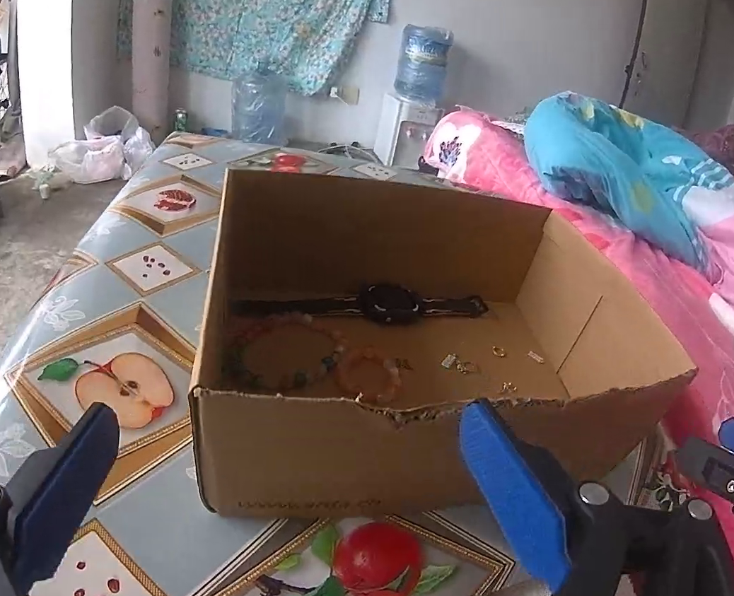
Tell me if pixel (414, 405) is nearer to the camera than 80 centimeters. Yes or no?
yes
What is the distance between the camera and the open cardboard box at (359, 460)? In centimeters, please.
18.2 centimeters
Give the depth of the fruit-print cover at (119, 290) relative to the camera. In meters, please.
0.329 meters
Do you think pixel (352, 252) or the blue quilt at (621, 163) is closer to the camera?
pixel (352, 252)
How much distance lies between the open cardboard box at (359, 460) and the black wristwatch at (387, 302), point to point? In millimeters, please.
210 millimeters
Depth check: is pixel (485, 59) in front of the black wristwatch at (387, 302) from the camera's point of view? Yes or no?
no
